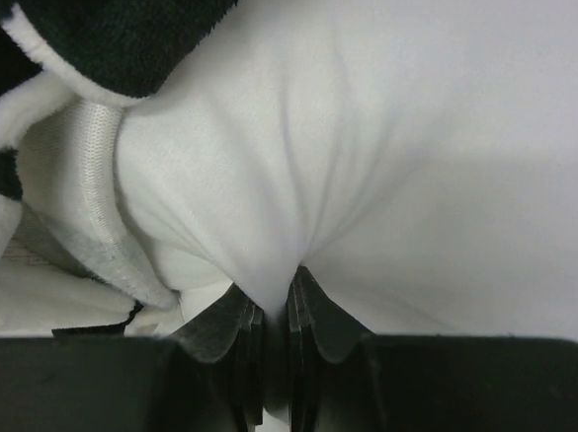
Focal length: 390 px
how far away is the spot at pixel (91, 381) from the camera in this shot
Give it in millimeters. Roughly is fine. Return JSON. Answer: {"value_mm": 30}
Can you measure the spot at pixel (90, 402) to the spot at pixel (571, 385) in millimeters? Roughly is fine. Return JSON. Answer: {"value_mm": 38}
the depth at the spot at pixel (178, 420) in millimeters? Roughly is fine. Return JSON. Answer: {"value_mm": 29}
